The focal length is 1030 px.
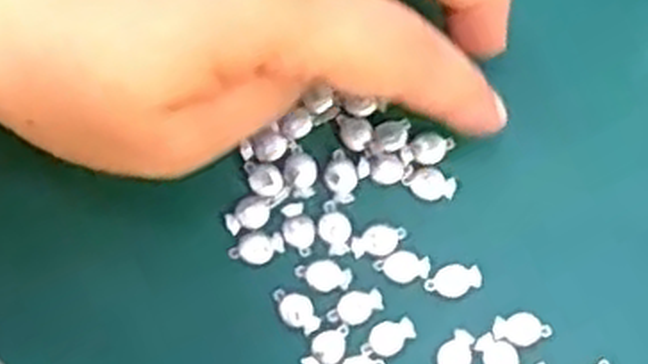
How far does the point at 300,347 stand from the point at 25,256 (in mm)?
79

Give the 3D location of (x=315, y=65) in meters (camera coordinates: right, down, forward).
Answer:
(-0.002, -0.025, 0.222)

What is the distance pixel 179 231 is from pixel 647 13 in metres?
0.141

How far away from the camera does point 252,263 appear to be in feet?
0.892

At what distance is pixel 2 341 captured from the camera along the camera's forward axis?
27.9 centimetres

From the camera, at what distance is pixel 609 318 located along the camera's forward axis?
25.8 cm

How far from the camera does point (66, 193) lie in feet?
0.933

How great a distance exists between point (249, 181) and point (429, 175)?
4.8cm

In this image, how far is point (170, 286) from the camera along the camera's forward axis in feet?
0.901

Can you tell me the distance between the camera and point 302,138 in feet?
0.914

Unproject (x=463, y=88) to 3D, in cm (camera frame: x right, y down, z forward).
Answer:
(3.3, -2.2, 23.9)

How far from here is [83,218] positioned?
0.283 m

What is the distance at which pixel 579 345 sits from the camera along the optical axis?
25.7 cm

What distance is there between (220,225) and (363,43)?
0.249 feet

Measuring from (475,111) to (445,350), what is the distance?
0.204ft

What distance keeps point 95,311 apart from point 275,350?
49mm

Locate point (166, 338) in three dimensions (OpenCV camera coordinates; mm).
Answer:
(-40, 40, 271)

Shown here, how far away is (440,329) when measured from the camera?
26.2 cm
